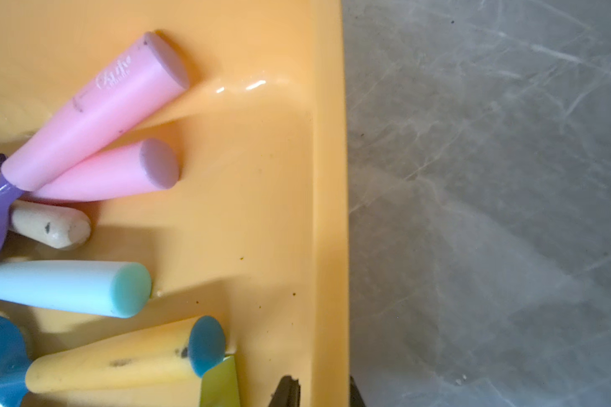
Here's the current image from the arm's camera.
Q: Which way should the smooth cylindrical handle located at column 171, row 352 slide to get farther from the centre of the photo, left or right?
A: left
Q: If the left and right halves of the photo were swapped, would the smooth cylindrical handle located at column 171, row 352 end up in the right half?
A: yes
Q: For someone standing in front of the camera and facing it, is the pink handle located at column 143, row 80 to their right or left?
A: right
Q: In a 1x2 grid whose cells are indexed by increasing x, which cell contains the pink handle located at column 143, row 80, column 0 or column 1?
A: column 0
